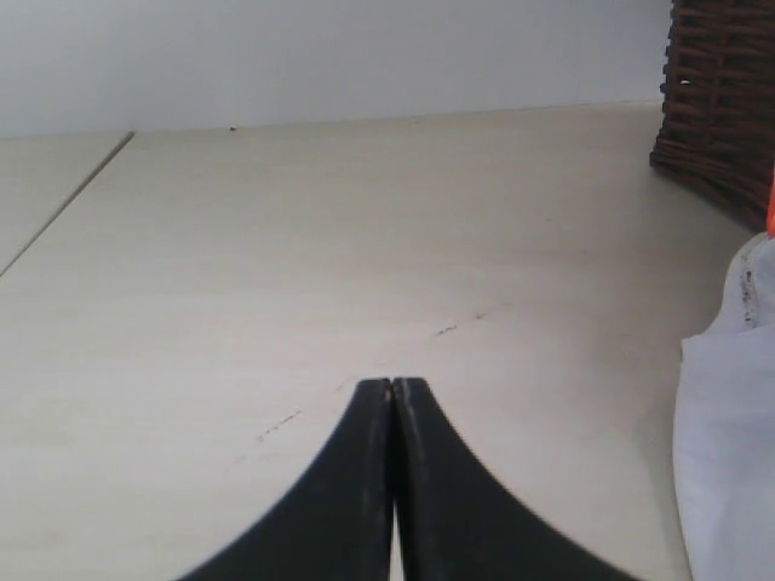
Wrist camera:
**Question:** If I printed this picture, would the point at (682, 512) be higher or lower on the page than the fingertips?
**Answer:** Lower

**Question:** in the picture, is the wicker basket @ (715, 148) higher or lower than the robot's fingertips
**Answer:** Higher

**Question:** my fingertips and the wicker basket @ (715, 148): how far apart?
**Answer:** Roughly 0.419 m

